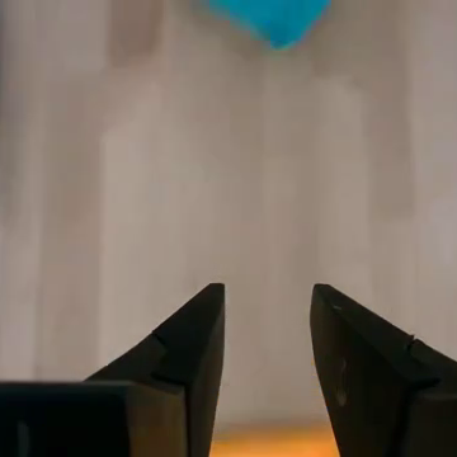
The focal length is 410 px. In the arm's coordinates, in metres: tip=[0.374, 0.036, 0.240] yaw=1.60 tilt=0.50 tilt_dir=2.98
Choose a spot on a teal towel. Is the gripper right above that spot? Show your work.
Teal towel: pixel (282, 19)
Going straight down, the gripper lands at: (217, 294)
Gap right in the picture ≈ 0.053 m
Gap up in the picture ≈ 0.233 m
Picture right, in the arm's axes = (cos(yaw), sin(yaw)) = (cos(1.60), sin(1.60)) = (-0.029, 1.000)
Picture up, in the arm's axes = (-sin(yaw), cos(yaw)) = (-1.000, -0.029)
Move = gap right × picture right + gap up × picture up = 0.053 × (-0.029, 1.000) + 0.233 × (-1.000, -0.029) = (-0.235, 0.046) m
Goal = tip + move = (0.374, 0.036) + (-0.235, 0.046) = (0.139, 0.082) m
Distance to move = √((-0.235)² + 0.046²) = 0.239 m
Lined up (within 0.02 m)? 0.239 ≥ 0.02, so no
